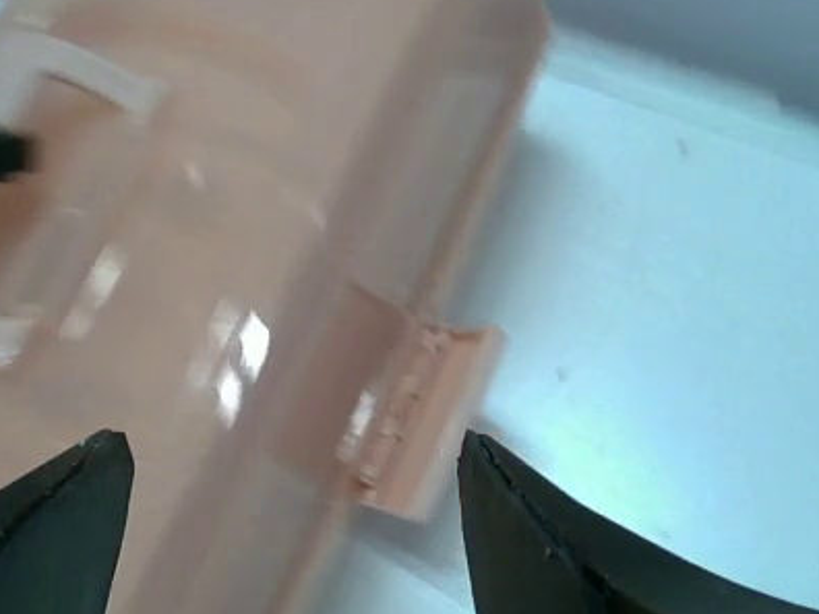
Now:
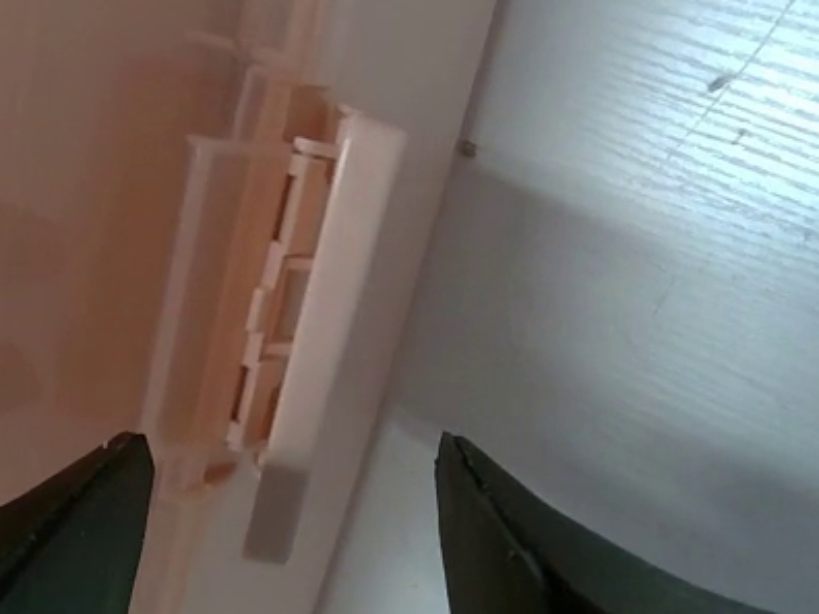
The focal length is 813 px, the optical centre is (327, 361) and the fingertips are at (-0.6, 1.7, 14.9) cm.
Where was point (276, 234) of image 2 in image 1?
[408, 371]
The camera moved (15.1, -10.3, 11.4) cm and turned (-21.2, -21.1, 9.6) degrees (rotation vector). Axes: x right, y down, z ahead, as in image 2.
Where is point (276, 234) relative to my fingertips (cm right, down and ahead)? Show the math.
In image 1: (408, 371)
Lens distortion: small
With the camera's turn undone = (408, 371) rotated by (21.2, 21.1, -9.6) degrees = (731, -10)
Shift in x = 731 - 276 = 455 px
Pixels from centre = 731 - 327 = 404 px
Depth = (focal length * move right - pixels from centre * move ahead) / shift = (813 * 15.1 - 404 * 11.4) / 455 = (12276.3 - 4605.6) / 455 = 7670.7 / 455 = 16.9 cm
Right of the camera = (x - centre x) * depth / focal length = (276 - 327) * 16.9 / 813 = -1.1 cm
Down from the camera = (y - centre y) * depth / focal length = (234 - 361) * 16.9 / 813 = -2.6 cm
Offset = (right, down, depth) - fingertips = (-1.1, -2.6, 16.9) - (-0.6, 1.7, 14.9) = (-0.5, -4.3, 2.0) cm
Would the fingertips close on that exact spot? no
